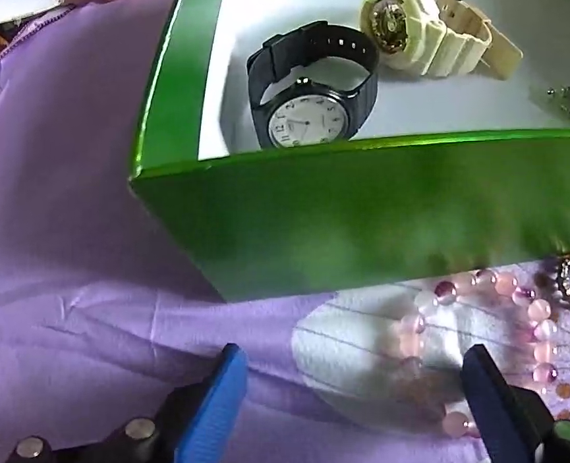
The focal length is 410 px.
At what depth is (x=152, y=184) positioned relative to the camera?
76 mm

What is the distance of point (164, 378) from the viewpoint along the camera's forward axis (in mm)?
125

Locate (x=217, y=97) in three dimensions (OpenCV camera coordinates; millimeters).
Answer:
(-27, -52, 151)

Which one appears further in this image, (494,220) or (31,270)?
(31,270)

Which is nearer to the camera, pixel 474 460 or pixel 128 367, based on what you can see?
pixel 474 460

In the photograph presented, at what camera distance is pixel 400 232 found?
0.323 ft

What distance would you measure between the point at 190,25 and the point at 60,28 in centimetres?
23.1

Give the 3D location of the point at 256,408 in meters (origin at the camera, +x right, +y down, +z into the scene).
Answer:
(-0.010, 0.054, 0.117)

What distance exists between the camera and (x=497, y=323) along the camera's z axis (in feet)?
0.388

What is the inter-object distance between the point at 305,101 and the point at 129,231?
0.276 ft

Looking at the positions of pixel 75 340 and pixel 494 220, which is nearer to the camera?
pixel 494 220

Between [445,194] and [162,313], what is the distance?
0.331 ft

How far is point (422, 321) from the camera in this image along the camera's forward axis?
0.123m

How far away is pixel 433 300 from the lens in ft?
0.411

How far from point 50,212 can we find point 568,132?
0.640 feet

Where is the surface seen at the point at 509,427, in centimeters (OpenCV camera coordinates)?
(4.7, 4.3, 7.0)

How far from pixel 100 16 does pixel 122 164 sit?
169 millimetres

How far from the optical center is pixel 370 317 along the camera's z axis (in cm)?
12.6

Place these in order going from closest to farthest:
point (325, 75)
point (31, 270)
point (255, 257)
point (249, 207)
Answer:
1. point (249, 207)
2. point (255, 257)
3. point (31, 270)
4. point (325, 75)

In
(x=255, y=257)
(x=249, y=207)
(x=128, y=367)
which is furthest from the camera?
(x=128, y=367)

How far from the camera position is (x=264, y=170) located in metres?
0.074

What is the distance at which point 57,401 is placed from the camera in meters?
0.125

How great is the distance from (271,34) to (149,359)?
6.72 inches
